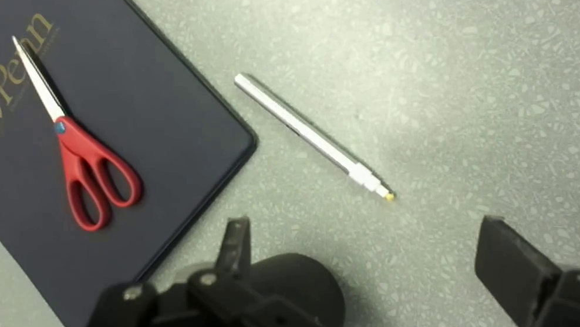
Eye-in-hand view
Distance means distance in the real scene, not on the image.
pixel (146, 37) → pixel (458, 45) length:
8 inches
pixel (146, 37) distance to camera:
12 inches
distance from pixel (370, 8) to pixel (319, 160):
4 inches
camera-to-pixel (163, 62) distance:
12 inches
